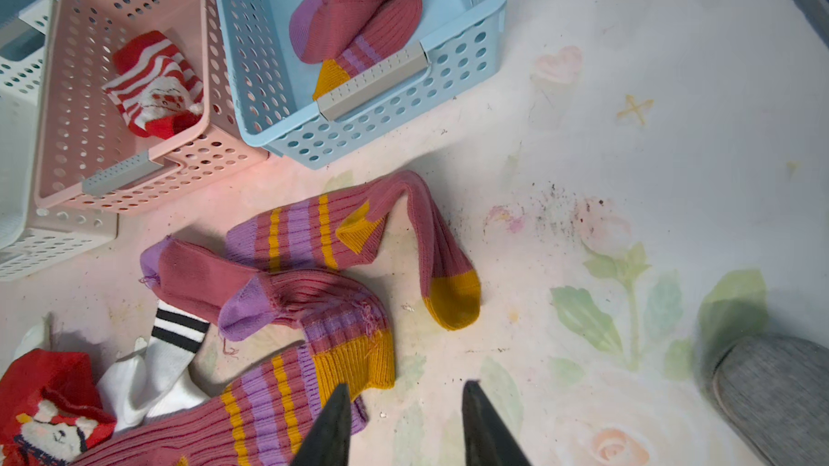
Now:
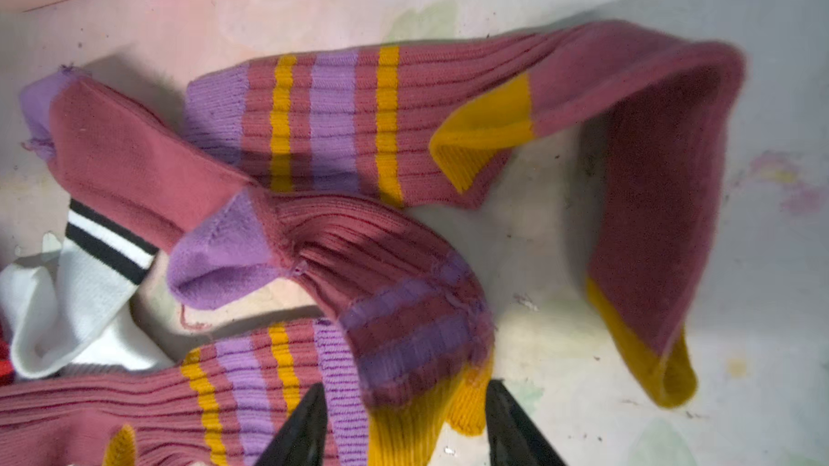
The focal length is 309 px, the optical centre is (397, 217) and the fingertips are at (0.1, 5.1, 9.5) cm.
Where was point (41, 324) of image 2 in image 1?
[137, 388]
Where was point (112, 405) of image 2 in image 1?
[175, 439]
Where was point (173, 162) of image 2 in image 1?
[219, 272]
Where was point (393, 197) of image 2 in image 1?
[332, 266]
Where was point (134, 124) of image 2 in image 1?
[200, 256]
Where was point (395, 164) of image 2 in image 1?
[331, 249]
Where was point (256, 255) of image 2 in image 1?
[262, 304]
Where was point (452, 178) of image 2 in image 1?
[352, 249]
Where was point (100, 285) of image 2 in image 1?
[172, 357]
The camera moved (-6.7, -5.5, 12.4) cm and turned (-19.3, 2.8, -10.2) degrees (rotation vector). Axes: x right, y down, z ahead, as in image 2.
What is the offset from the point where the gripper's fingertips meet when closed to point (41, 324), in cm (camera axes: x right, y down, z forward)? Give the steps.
In image 1: (137, 388)
Lens distortion: small, but non-square pixels can throw off triangulation
Depth by eye ≈ 17.7 cm
Right of the camera ≈ -20.5 cm
Down from the camera ≈ 5.7 cm
From the fingertips = (right, down, depth) - fingertips = (-20.5, 5.7, 17.7) - (0.1, 5.1, 9.5) = (-20.6, 0.6, 8.2) cm
Between the fingers? no
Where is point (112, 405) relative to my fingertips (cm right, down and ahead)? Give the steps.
In image 1: (175, 439)
Lens distortion: small
Corrected for the turn = (175, 439) rotated by (19.3, -2.8, 10.2) degrees = (161, 276)
Parallax in y = 276 - 405 = -129 px
Pixels from centre = 276 - 217 = 59 px
Depth = (focal length * move down - pixels from centre * move ahead) / parallax = (309 * (-5.5) - 59 * 12.4) / (-129) = (-1699.5 - 731.6) / (-129) = -2431.1 / (-129) = 18.8 cm
Right of the camera ≈ -17.4 cm
Down from the camera ≈ 10.7 cm
From the fingertips = (right, down, depth) - fingertips = (-17.4, 10.7, 18.8) - (0.1, 5.1, 9.5) = (-17.5, 5.6, 9.3) cm
Between the fingers? no
